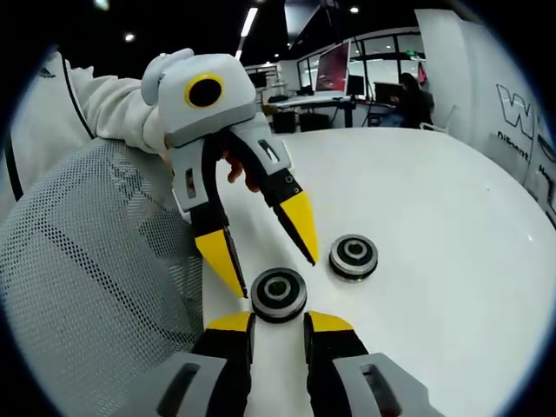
Q1. Need depth of the point at (358, 149) from the camera.
A1. 379 mm

Q2. What is the true 3D distance from the point at (410, 195) to the point at (234, 70)?
A2. 272 mm

Q3. What is the true 3D distance from the point at (250, 262) to the point at (328, 172)?
A3. 209 mm

Q4. Could you estimate how far the point at (258, 262) is from the camera?
A4. 173 mm

Q5. What's the distance from my viewpoint to the point at (250, 262)?
A5. 174 mm

Q6. What's the depth of the point at (410, 195) in this frame?
A6. 225 mm

